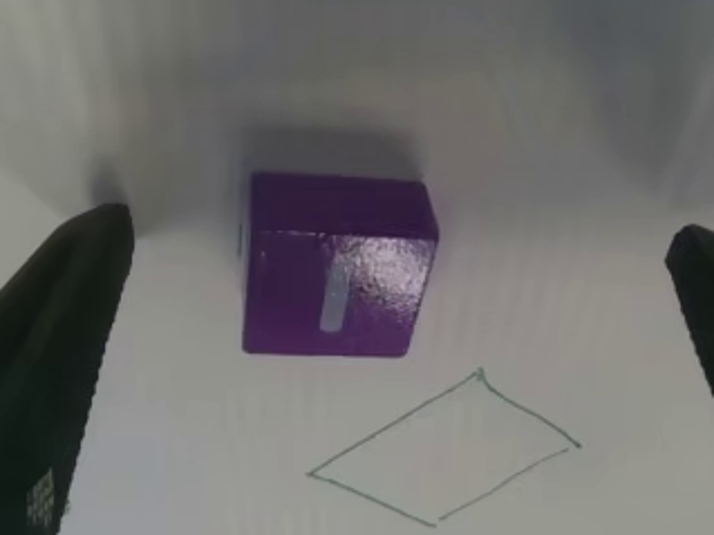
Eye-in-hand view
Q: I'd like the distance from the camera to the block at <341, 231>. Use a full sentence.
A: The range from the camera to the block at <341, 231> is 113mm.
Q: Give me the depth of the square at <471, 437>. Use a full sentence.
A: From where the picture was taken, the square at <471, 437> is about 177mm away.
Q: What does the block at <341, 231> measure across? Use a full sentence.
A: The real-world width of the block at <341, 231> is close to 29mm.
